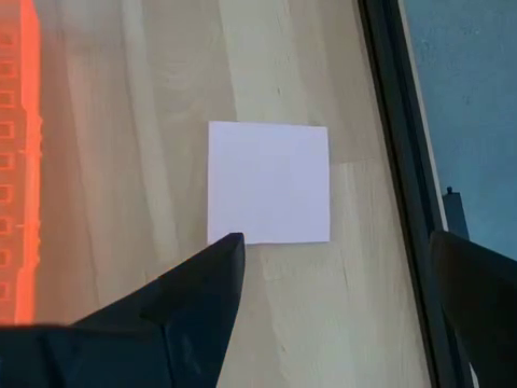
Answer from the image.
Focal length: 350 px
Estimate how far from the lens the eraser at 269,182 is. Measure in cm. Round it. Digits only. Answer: 22
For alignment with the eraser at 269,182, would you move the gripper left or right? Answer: left
